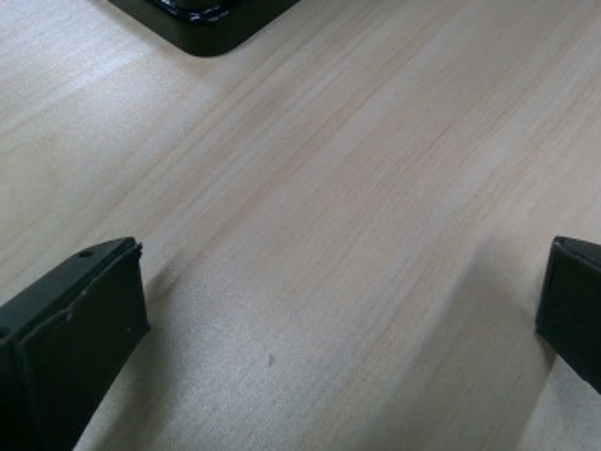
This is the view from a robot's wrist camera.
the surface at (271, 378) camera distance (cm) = 9.2
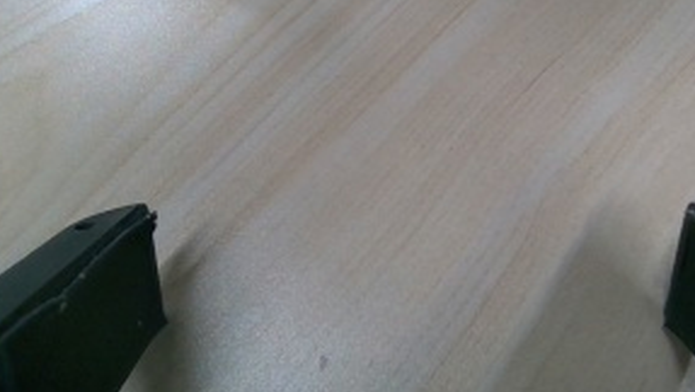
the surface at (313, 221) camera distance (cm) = 10.6
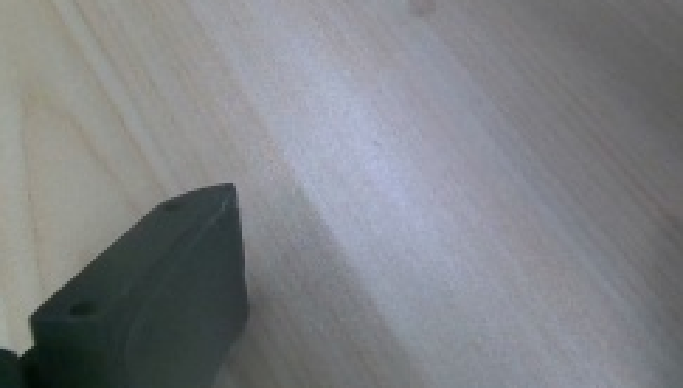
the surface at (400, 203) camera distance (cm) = 11.2
